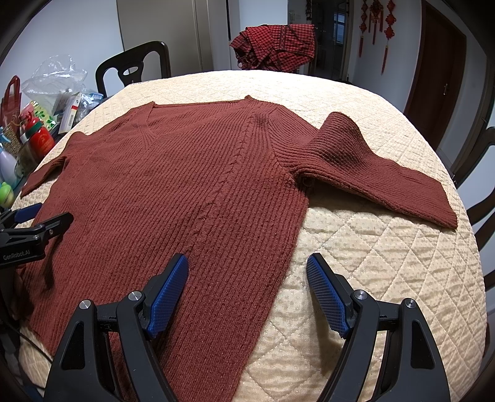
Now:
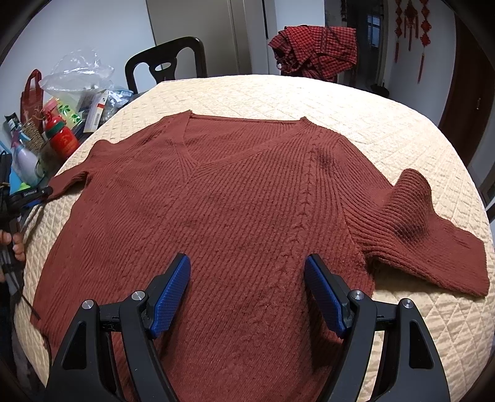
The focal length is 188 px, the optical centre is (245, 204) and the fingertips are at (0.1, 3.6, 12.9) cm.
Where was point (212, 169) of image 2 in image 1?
[168, 137]
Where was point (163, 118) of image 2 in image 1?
[130, 110]
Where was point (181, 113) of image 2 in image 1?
[146, 104]
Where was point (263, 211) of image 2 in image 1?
[206, 156]
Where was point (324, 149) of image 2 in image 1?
[261, 114]
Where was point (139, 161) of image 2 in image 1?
[110, 142]
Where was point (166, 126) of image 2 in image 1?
[132, 115]
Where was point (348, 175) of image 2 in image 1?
[281, 129]
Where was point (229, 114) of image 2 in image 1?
[186, 102]
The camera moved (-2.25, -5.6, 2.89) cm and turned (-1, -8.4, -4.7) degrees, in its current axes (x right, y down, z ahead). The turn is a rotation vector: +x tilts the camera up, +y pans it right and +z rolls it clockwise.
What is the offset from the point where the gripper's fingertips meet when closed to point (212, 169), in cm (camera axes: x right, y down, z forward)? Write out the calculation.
Same point in image 1: (168, 137)
Lens distortion: too large to triangulate
Depth: about 18.6 cm
Right of the camera = (x - centre x) * depth / focal length = (212 - 245) * 18.6 / 188 = -3.3 cm
Down from the camera = (y - centre y) * depth / focal length = (169 - 204) * 18.6 / 188 = -3.5 cm
From the fingertips = (right, down, depth) - fingertips = (-3.3, -3.5, 18.6) - (0.1, 3.6, 12.9) = (-3.4, -7.1, 5.7) cm
Between the fingers? no
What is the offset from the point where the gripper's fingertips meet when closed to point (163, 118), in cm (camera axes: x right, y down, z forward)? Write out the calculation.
Same point in image 1: (130, 110)
Lens distortion: too large to triangulate
Depth: about 27.2 cm
Right of the camera: about -13.7 cm
Down from the camera: about -14.5 cm
From the fingertips = (right, down, depth) - fingertips = (-13.7, -14.5, 27.2) - (0.1, 3.6, 12.9) = (-13.8, -18.1, 14.3) cm
Between the fingers? no
